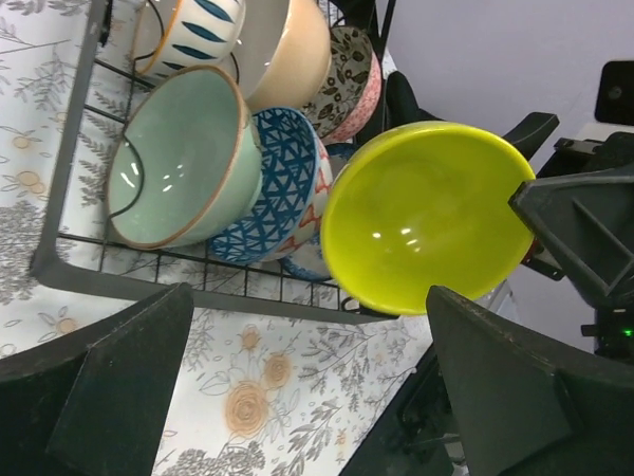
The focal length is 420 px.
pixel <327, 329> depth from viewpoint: 40.4 cm
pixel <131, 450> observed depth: 9.9 cm
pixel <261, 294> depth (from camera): 36.0 cm
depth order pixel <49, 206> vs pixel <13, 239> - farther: pixel <13, 239>
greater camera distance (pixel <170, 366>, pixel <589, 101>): pixel <589, 101>
